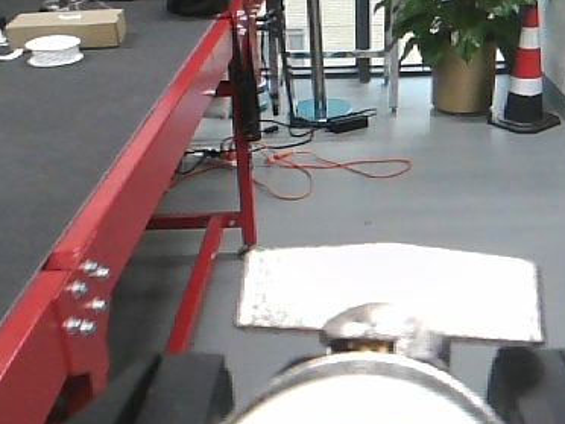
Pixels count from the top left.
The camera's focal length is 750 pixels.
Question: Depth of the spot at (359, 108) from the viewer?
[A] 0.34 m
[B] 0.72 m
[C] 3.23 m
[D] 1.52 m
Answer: C

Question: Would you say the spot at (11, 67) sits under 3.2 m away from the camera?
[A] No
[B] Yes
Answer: B

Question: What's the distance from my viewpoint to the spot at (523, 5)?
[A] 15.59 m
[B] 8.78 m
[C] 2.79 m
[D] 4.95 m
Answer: C

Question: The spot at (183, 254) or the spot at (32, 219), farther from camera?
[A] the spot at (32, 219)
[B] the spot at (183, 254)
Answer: B

